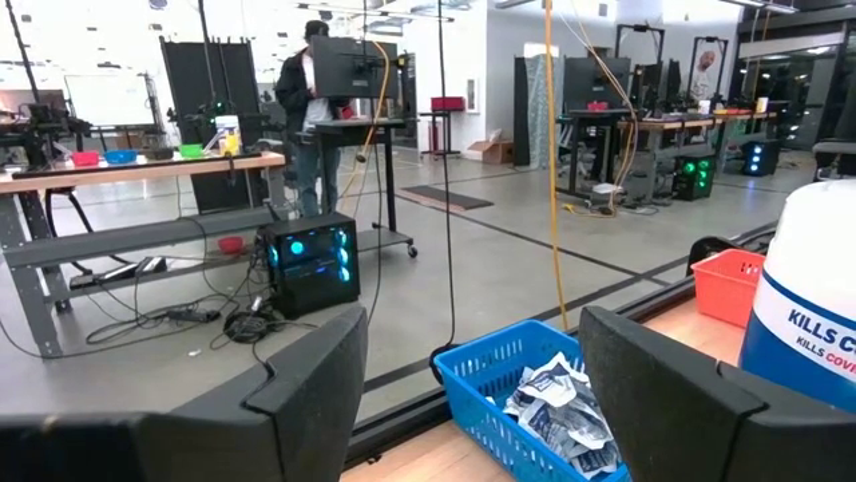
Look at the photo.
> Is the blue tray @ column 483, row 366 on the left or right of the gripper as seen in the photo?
right
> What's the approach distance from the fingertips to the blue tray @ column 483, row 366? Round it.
around 8 in
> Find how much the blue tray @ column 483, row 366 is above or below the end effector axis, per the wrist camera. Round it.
down 6 in
